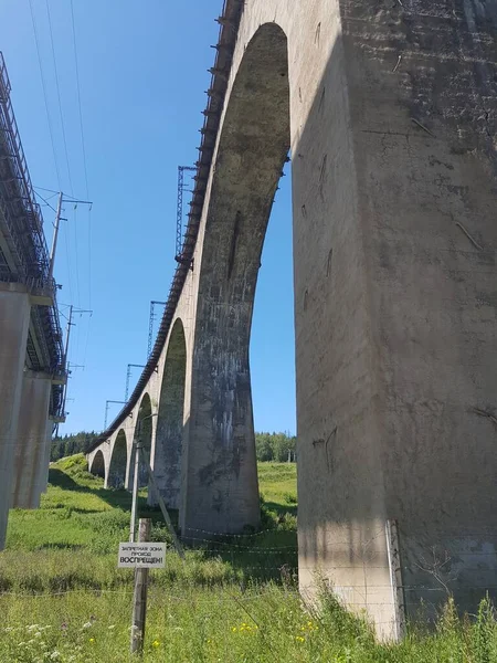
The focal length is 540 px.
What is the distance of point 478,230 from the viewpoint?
568cm

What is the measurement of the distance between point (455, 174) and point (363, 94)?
1.37 metres

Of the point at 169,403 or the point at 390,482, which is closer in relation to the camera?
the point at 390,482

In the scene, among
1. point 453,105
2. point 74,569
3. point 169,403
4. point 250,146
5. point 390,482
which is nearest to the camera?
point 390,482

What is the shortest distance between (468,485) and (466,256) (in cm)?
230

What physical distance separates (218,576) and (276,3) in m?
10.9

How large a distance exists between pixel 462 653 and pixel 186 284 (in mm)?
19514

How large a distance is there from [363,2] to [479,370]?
480 centimetres

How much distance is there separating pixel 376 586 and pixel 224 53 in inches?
560

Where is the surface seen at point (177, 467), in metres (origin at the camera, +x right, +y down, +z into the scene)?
(-3.63, 6.95, 27.53)

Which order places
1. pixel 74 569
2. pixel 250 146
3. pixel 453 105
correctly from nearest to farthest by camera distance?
1. pixel 453 105
2. pixel 74 569
3. pixel 250 146

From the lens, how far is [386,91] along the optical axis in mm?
6227

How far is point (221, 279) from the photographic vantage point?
18094 millimetres

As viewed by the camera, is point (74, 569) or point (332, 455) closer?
point (332, 455)

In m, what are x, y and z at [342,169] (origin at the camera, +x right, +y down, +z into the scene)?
(1.05, -1.79, 5.99)

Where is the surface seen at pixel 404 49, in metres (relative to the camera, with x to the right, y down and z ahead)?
(1.90, -3.44, 6.58)

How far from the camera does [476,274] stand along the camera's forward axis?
547 cm

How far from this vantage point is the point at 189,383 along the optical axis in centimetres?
1769

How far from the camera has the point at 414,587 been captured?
13.9 feet

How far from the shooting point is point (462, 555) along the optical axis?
14.4ft

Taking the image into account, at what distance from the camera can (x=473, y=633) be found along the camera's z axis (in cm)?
358

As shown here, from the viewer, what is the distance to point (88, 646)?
17.1 feet

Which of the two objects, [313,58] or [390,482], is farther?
[313,58]
